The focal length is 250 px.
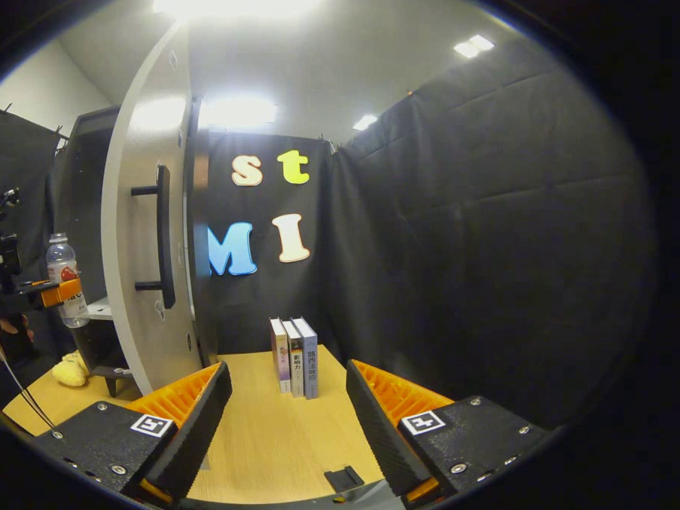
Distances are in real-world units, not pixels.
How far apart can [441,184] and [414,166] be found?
0.162m

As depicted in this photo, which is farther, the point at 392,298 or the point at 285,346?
the point at 392,298

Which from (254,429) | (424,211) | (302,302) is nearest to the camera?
(254,429)

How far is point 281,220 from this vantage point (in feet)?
3.777

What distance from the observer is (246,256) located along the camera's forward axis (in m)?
1.044

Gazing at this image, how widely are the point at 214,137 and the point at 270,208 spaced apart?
1.905 ft

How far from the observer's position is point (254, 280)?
1039 mm

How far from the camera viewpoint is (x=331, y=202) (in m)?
1.247

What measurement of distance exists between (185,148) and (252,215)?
2.411 feet

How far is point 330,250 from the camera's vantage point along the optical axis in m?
1.194

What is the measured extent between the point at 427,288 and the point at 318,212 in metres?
0.721

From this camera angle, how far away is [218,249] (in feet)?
3.240

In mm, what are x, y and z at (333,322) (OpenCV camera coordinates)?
(-24, 376, 1156)

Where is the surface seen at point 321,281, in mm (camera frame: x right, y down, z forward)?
(-90, 146, 1168)

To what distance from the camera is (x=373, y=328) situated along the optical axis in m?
0.980

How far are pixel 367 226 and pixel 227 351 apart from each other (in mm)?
901

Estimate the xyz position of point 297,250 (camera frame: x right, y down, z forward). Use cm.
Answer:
(-20.7, -2.5, 115.1)

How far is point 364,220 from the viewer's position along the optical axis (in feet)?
3.595

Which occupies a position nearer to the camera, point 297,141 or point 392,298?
point 392,298

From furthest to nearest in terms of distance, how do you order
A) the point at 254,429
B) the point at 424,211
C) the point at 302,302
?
1. the point at 302,302
2. the point at 424,211
3. the point at 254,429

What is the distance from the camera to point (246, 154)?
1.129m

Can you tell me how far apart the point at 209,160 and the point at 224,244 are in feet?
1.711
